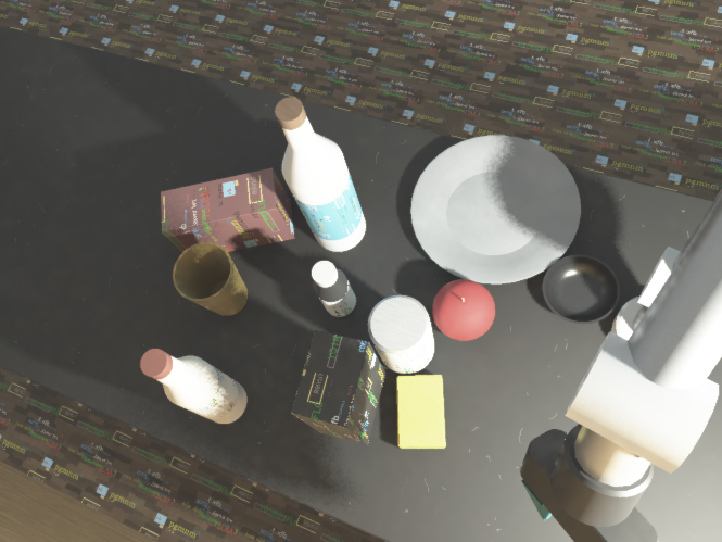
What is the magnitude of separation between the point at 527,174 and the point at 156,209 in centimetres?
55.7

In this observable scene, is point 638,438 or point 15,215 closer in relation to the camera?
point 638,438

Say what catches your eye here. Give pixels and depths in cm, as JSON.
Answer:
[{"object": "can", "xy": [402, 333], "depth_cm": 80.6}, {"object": "bottle", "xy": [333, 290], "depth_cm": 84.6}]

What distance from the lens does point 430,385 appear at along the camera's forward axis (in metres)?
0.864

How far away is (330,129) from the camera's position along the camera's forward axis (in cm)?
105.2

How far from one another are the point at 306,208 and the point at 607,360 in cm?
49.2

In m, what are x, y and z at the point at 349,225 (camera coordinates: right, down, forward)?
(-0.017, -0.061, 0.915)

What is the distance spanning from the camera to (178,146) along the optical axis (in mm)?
1086

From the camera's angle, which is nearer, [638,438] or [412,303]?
[638,438]

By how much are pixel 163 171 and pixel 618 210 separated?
2.226 ft

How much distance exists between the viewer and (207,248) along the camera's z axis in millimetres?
904

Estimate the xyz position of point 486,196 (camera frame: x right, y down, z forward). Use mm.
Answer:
(176, -105, 969)

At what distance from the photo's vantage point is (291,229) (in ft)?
3.220

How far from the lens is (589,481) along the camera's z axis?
1.613 ft

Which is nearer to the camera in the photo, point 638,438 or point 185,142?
point 638,438

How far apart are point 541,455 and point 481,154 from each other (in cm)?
52.4

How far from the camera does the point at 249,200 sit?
91.3 cm

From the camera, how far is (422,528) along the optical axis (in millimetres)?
830
